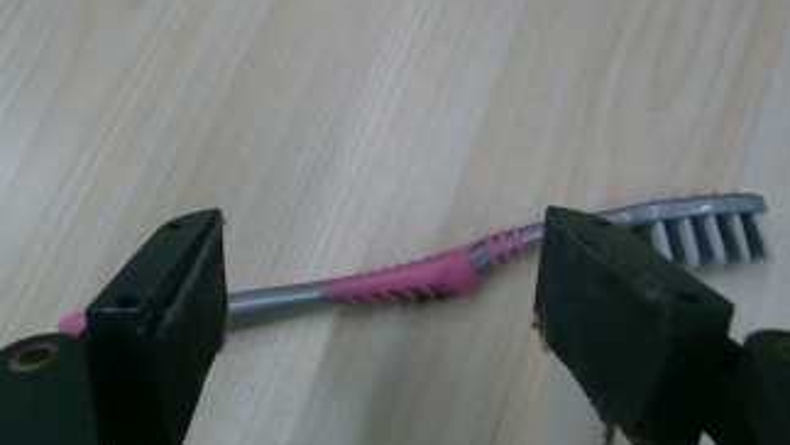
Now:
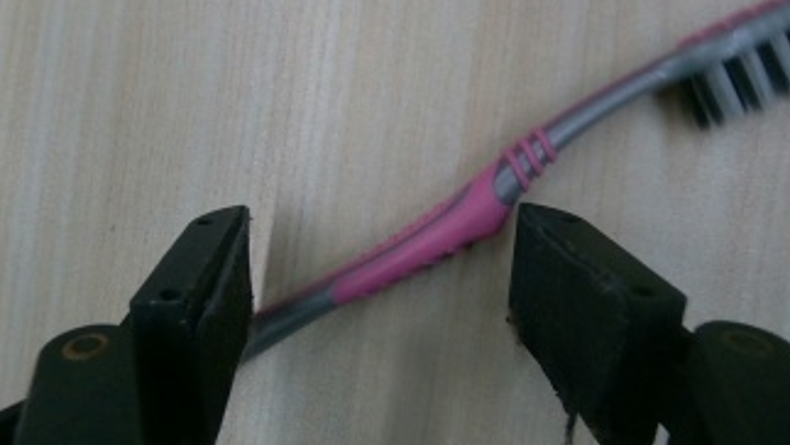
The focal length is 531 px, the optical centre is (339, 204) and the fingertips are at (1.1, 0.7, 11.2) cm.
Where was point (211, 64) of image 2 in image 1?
[281, 126]
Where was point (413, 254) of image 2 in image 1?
[400, 278]
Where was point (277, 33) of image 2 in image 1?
[333, 116]
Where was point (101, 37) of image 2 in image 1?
[211, 94]
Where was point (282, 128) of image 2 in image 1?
[319, 179]
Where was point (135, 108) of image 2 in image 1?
[220, 145]
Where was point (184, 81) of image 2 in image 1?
[259, 134]
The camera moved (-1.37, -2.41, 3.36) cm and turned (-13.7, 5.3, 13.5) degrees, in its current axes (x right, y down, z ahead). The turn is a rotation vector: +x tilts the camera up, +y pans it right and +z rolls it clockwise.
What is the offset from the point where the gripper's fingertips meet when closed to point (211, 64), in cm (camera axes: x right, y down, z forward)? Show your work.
In image 1: (281, 126)
Lens distortion: small
Corrected for the turn = (281, 126) rotated by (13.7, -5.3, -13.5) degrees = (192, 11)
Shift in y = 11 - 64 = -53 px
Pixels from centre = 11 - 204 = -193 px
Depth = (focal length * move down - pixels from centre * move ahead) / shift = (531 * (-2.41) - (-193) * 3.36) / (-53) = (-1279.71 - (-648.48)) / (-53) = -631.23 / (-53) = 11.9 cm
Right of the camera = (x - centre x) * depth / focal length = (211 - 339) * 11.9 / 531 = -2.9 cm
Down from the camera = (y - centre y) * depth / focal length = (64 - 204) * 11.9 / 531 = -3.1 cm
From the fingertips = (right, down, depth) - fingertips = (-2.9, -3.1, 11.9) - (1.1, 0.7, 11.2) = (-4.0, -3.8, 0.7) cm
Between the fingers? no
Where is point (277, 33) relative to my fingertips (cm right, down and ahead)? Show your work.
In image 1: (333, 116)
Lens distortion: small
Corrected for the turn = (333, 116) rotated by (13.7, -5.3, -13.5) degrees = (244, -12)
Shift in y = -12 - 33 = -45 px
Pixels from centre = -12 - 204 = -216 px
Depth = (focal length * move down - pixels from centre * move ahead) / shift = (531 * (-2.41) - (-216) * 3.36) / (-45) = (-1279.71 - (-725.76)) / (-45) = -553.95 / (-45) = 12.3 cm
Right of the camera = (x - centre x) * depth / focal length = (277 - 339) * 12.3 / 531 = -1.4 cm
Down from the camera = (y - centre y) * depth / focal length = (33 - 204) * 12.3 / 531 = -4.0 cm
From the fingertips = (right, down, depth) - fingertips = (-1.4, -4.0, 12.3) - (1.1, 0.7, 11.2) = (-2.5, -4.7, 1.1) cm
Between the fingers? no
